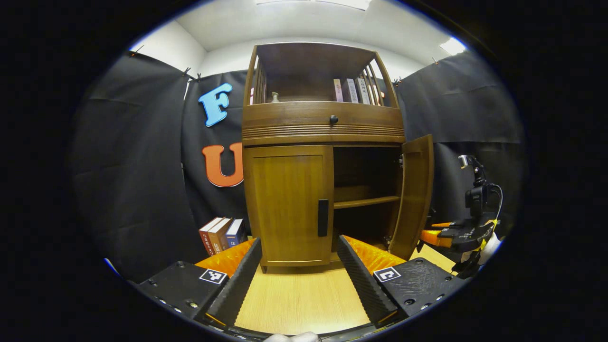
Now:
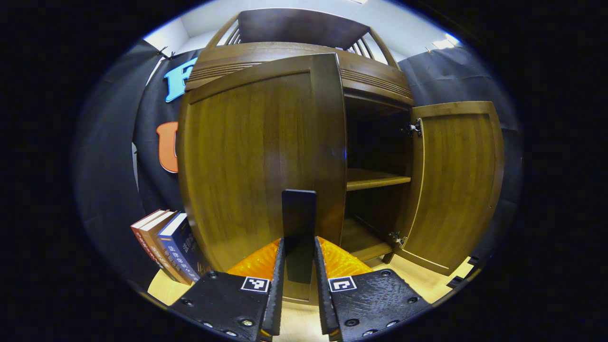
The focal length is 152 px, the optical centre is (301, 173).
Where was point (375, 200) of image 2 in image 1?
[376, 211]
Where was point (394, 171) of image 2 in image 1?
[390, 190]
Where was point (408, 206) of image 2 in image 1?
[395, 217]
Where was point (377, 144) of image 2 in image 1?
[379, 169]
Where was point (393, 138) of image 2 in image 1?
[388, 167]
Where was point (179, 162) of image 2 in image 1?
[247, 190]
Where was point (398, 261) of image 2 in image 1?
hidden
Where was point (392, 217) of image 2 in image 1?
[386, 224]
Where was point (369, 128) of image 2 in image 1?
[374, 155]
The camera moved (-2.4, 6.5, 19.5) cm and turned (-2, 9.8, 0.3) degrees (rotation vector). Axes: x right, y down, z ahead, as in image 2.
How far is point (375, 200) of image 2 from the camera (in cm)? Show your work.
Match in image 1: (376, 211)
Lens distortion: too large to triangulate
Estimated depth ≈ 48.6 cm
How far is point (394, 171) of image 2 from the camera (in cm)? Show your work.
Match in image 1: (390, 190)
Lens distortion: too large to triangulate
Estimated depth ≈ 38.3 cm
